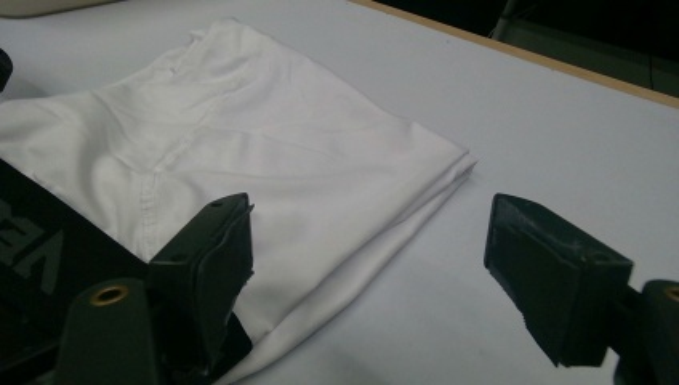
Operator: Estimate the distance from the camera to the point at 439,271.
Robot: 16.8 cm
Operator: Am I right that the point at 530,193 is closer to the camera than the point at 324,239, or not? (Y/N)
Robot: N
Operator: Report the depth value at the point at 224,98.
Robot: 23.0 cm
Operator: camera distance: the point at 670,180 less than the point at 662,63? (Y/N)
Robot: Y
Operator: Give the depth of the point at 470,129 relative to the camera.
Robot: 26.2 cm
